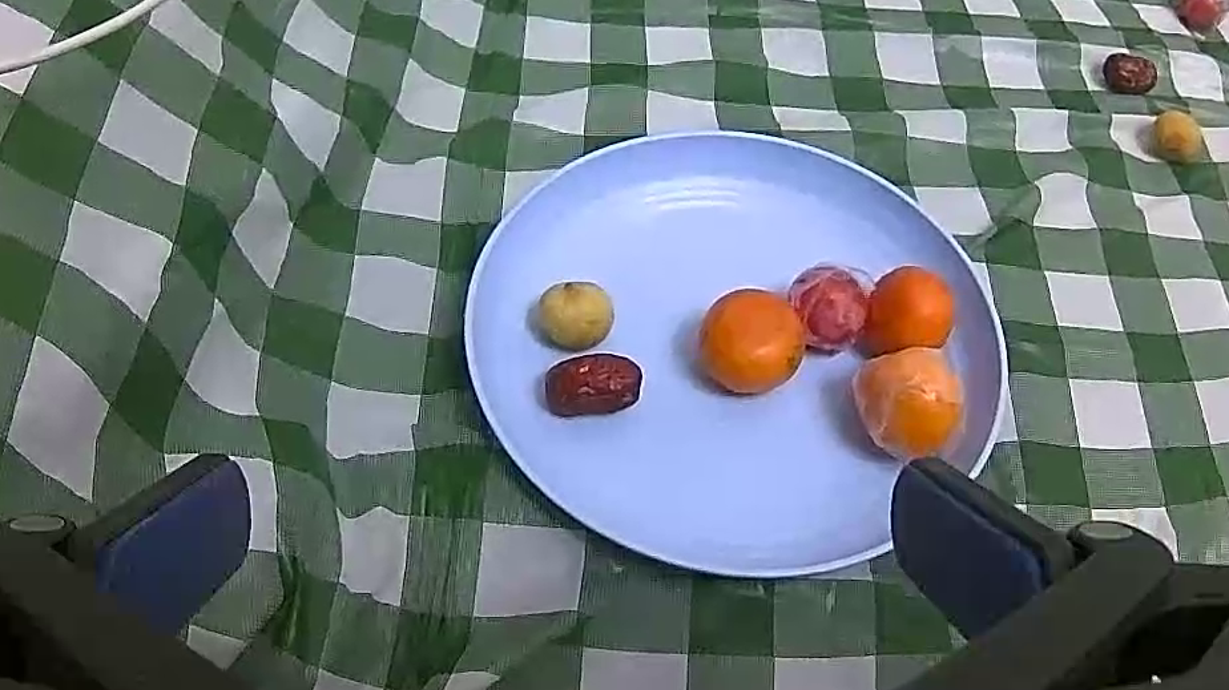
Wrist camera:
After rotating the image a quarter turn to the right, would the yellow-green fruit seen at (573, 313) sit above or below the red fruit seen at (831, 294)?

above

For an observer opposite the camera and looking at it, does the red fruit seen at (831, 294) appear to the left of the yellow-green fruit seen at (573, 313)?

yes

